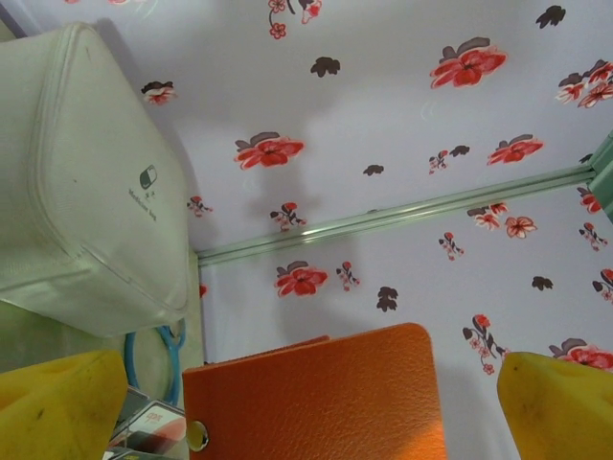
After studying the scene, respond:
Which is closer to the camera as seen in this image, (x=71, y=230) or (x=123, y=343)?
(x=71, y=230)

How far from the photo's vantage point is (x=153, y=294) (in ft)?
1.193

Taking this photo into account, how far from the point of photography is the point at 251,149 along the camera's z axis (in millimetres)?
634

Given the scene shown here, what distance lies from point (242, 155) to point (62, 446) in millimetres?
598

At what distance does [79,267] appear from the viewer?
10.55 inches

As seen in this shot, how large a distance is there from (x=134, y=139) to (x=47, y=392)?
0.353 m

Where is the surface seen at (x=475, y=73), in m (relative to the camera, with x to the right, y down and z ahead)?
(0.268, -0.248, 0.592)

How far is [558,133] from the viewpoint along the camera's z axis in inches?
30.22

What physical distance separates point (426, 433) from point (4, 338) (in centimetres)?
32.5

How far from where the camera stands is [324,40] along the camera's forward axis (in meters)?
0.494

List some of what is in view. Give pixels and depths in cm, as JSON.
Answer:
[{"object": "holder", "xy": [316, 393], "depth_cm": 9.3}]

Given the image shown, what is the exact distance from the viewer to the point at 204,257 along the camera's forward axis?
87.1 centimetres

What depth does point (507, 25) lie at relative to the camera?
0.531 metres

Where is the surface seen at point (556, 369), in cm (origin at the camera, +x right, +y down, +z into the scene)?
(5.3, 3.0, 7.9)

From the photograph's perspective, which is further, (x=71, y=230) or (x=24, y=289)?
(x=24, y=289)

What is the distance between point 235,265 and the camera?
2.893 feet

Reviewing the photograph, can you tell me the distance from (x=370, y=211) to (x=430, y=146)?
0.215 metres

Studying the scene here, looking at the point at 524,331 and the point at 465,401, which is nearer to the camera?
the point at 465,401
